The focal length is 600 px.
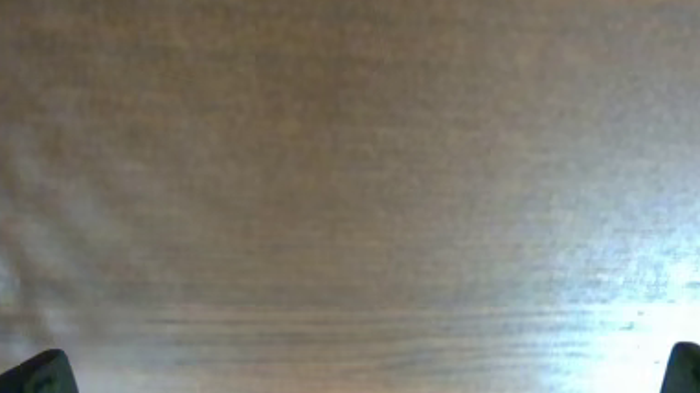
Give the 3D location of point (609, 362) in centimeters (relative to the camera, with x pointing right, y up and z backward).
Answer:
(12.0, -7.7, -27.4)

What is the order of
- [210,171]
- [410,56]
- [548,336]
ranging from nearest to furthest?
[410,56], [210,171], [548,336]

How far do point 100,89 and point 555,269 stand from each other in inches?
7.98

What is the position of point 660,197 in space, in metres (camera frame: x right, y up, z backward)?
(0.130, 0.000, -0.244)

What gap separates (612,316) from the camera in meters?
0.27

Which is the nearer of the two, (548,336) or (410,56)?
(410,56)

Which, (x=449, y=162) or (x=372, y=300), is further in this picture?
(x=372, y=300)

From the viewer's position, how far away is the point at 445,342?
0.27m

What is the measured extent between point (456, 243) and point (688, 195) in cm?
9.9

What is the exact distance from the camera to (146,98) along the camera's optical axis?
236 millimetres

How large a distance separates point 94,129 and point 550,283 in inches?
7.96

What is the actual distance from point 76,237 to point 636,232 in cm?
23.9

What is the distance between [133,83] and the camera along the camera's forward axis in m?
0.23

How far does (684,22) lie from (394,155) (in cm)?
12.2

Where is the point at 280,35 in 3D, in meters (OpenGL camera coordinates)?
(-0.026, 0.061, -0.225)

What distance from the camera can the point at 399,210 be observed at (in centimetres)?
25.0

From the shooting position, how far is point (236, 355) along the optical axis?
27.9cm

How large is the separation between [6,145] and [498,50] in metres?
0.20

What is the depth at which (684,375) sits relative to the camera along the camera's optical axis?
0.09m

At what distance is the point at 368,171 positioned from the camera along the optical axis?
0.802ft

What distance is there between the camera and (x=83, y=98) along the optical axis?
237 millimetres

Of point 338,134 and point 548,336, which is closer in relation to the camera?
point 338,134

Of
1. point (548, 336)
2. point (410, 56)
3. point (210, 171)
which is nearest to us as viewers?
point (410, 56)
